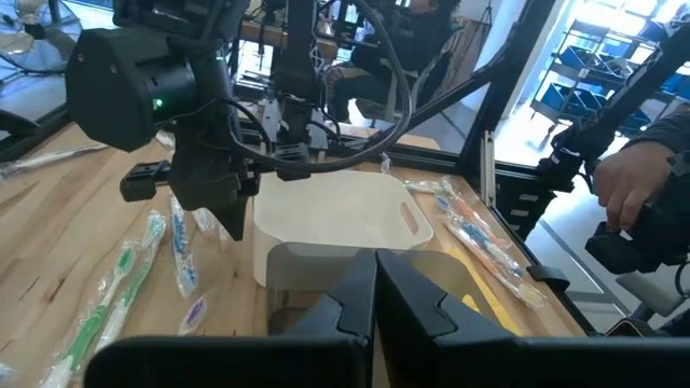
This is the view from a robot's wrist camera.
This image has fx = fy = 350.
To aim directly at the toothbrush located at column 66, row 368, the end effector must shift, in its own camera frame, down.
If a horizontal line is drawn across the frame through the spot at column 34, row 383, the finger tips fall above it.
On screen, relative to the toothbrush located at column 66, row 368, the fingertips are higher.
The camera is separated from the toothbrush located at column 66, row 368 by 26.9 cm.
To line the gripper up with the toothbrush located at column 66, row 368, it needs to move 22.9 cm to the left.
